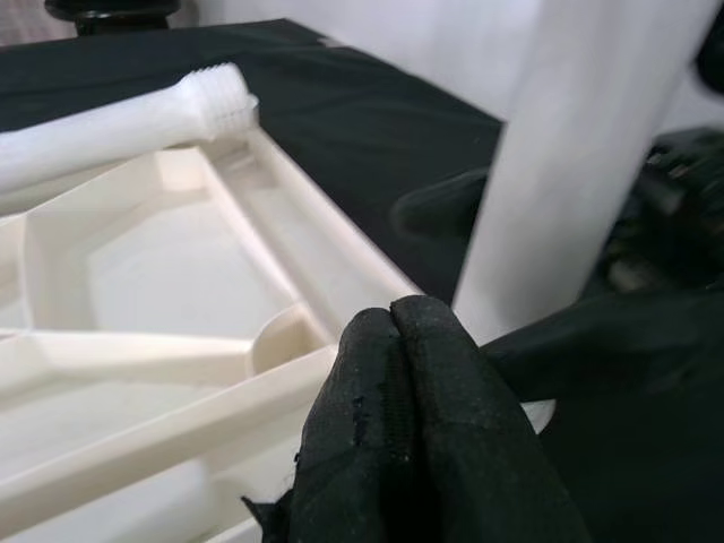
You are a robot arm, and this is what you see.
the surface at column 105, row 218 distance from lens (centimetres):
27
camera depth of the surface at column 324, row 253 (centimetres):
26
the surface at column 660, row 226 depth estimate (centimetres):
13
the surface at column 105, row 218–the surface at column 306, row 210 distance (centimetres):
12
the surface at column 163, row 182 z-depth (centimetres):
30
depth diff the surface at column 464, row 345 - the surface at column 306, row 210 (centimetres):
-21
